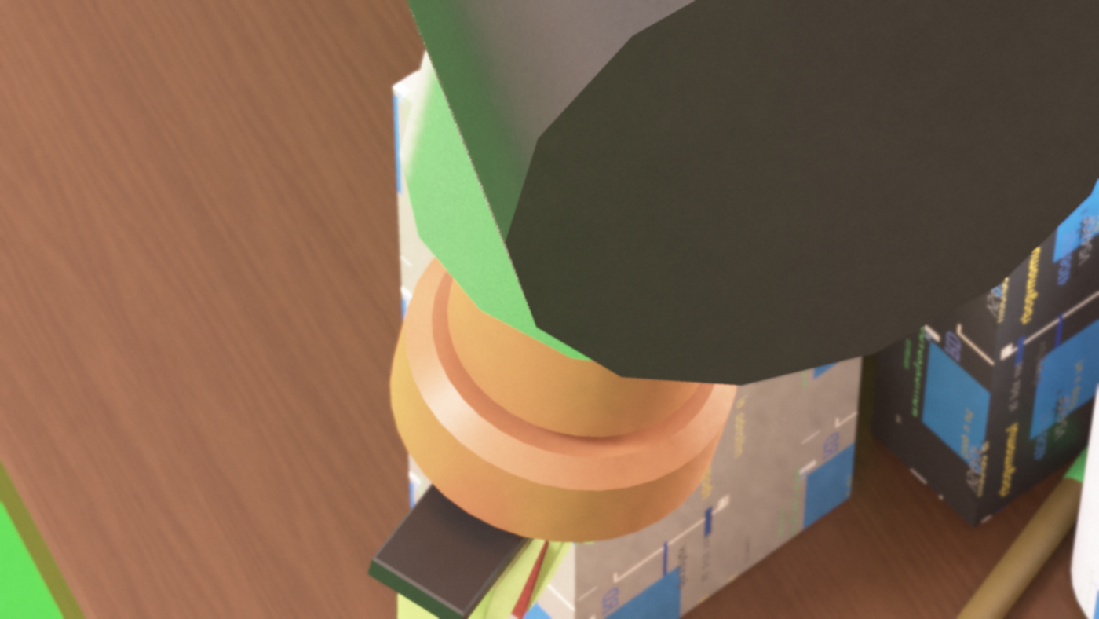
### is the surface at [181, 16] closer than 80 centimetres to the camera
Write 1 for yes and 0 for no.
0

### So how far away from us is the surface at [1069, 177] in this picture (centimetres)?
Roughly 71.7 centimetres.

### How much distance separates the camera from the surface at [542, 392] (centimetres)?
Estimated at 79.7 centimetres.

